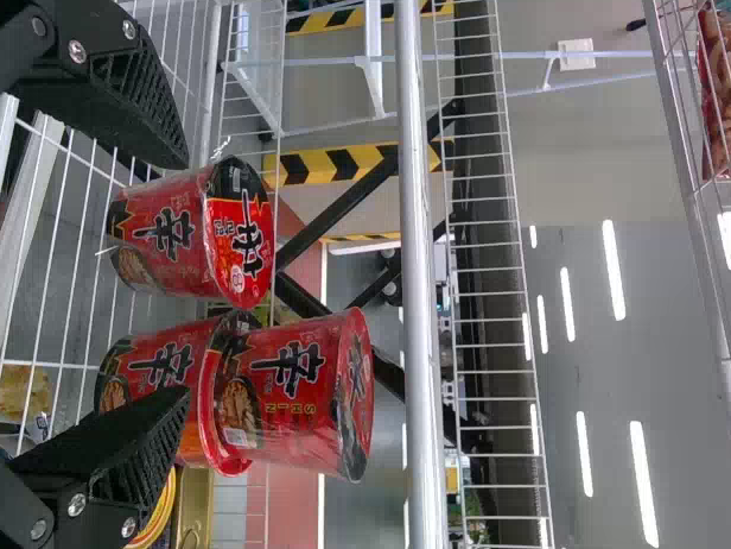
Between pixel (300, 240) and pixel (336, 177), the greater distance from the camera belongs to pixel (336, 177).
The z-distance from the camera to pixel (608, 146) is 1.5 metres.
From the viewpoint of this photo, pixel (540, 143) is 1.6 metres away.
